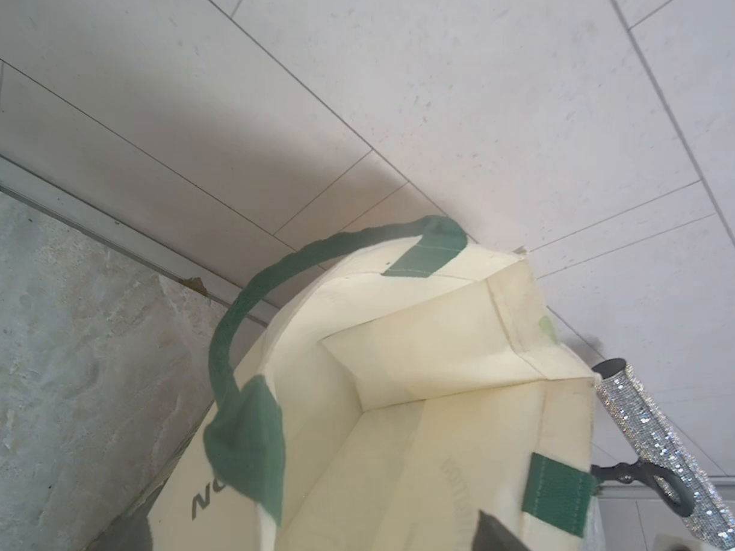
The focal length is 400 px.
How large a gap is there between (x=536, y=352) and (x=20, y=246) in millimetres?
362

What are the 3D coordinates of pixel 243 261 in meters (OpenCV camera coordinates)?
(-0.120, -0.012, 0.372)

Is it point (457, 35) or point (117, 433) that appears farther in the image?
point (117, 433)

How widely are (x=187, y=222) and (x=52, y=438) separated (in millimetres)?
181

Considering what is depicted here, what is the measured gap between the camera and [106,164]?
0.946ft

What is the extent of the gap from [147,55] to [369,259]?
17.4 cm

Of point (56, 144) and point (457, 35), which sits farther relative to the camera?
point (56, 144)

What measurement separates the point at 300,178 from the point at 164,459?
0.220 meters

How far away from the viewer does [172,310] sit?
32.2cm

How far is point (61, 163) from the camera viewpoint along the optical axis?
0.286 metres

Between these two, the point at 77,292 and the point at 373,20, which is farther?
the point at 77,292

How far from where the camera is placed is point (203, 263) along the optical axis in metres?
0.372

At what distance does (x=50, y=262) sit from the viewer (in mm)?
269

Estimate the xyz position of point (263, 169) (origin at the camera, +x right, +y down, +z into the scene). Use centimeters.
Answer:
(-7.8, -7.1, 28.9)

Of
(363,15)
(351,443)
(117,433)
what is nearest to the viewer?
(363,15)

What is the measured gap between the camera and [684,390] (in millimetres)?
506

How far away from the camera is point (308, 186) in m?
0.299

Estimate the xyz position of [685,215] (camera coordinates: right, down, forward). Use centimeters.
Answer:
(20.7, -3.6, 30.3)

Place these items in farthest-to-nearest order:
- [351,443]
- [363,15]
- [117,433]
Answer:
1. [351,443]
2. [117,433]
3. [363,15]

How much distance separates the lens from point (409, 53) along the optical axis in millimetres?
224

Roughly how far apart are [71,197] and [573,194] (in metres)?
0.375

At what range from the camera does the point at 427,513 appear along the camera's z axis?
0.940 feet

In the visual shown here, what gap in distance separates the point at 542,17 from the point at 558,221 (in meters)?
0.142
